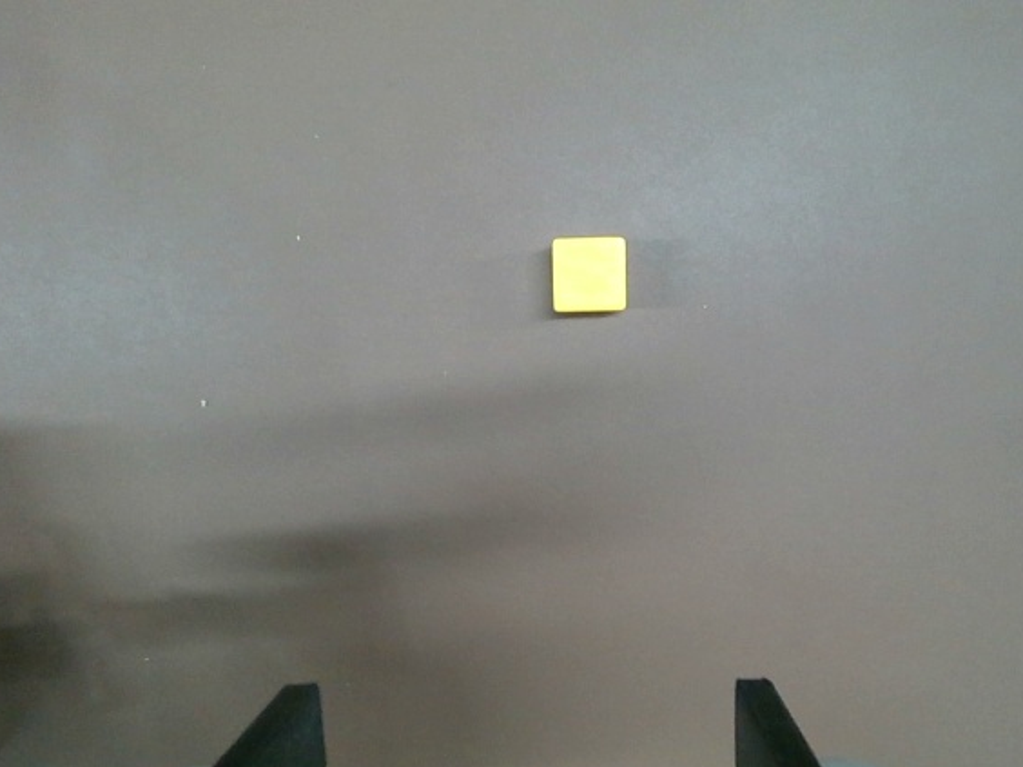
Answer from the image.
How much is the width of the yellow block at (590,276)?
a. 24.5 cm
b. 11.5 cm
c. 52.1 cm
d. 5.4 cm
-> d
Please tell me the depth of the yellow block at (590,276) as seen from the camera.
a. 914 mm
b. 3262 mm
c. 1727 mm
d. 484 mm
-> d
